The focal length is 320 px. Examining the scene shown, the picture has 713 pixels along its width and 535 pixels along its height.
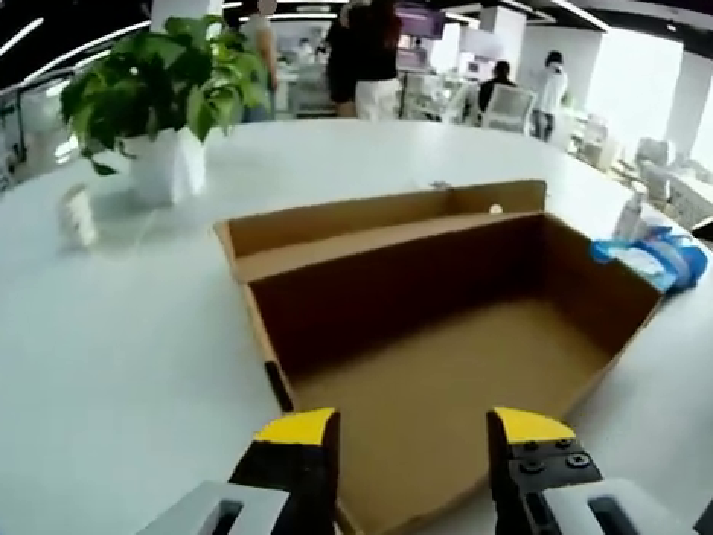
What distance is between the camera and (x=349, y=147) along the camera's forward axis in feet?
2.357

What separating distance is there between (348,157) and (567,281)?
507mm

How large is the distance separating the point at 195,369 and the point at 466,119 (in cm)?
352.3

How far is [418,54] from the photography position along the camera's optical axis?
2.908 meters

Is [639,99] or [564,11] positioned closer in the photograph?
[639,99]

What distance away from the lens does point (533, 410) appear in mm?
201

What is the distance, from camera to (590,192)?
61.5cm

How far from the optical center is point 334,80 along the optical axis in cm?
246.8

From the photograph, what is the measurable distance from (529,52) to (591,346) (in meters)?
6.898

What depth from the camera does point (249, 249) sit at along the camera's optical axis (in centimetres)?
32.6

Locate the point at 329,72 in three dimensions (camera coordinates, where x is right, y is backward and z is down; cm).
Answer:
(-30.5, -246.9, -170.0)

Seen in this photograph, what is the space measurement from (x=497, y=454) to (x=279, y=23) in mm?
6827

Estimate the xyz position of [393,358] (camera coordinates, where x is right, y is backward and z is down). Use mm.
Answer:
(28, -249, 73)

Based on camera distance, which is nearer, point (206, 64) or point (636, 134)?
point (206, 64)

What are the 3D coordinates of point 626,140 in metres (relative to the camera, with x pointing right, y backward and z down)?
(3.948, -3.292, -1.982)

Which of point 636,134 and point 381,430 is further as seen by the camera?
point 636,134

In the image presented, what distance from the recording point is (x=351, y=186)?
0.526 m

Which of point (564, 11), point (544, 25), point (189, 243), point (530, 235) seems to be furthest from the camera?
point (544, 25)

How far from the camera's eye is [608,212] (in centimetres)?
53.3

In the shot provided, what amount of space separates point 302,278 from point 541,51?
6.833 metres

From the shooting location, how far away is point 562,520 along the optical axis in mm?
39

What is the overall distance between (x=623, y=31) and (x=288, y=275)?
20.546 feet

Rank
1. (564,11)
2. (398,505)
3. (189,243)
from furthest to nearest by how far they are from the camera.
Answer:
1. (564,11)
2. (189,243)
3. (398,505)
